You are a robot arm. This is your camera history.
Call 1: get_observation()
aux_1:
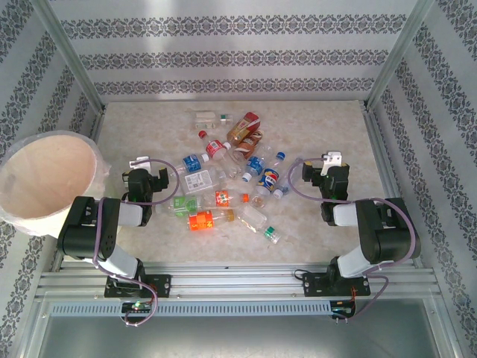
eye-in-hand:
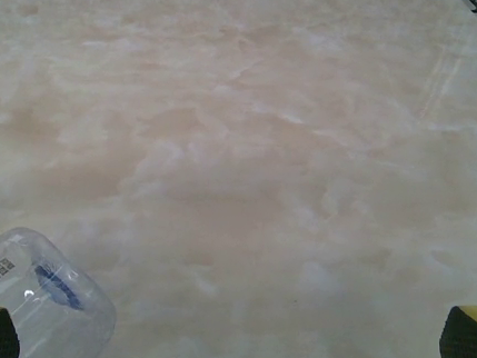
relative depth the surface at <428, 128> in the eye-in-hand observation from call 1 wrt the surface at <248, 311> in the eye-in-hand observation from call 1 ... 3.3 inches
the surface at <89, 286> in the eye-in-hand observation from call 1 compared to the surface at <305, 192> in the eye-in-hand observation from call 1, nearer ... the surface at <89, 286> in the eye-in-hand observation from call 1
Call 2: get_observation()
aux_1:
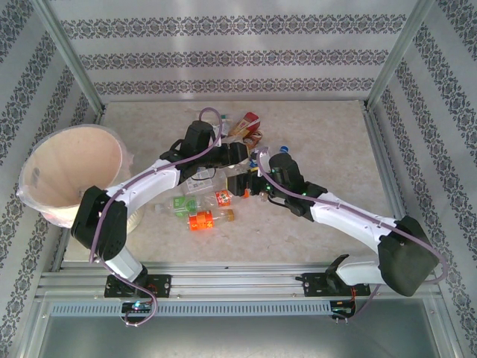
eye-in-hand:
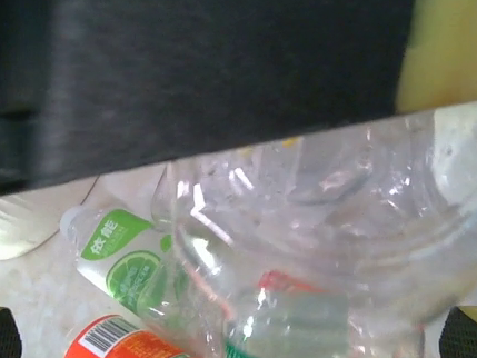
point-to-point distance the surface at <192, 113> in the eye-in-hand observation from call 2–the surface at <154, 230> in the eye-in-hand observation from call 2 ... 10.5 inches
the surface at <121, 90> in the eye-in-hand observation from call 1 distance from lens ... 10.8 inches
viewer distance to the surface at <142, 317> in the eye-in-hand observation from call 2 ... 10.7 inches
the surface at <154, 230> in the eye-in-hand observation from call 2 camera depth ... 11.7 inches
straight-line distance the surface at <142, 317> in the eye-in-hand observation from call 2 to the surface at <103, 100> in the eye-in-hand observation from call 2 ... 10.0 inches
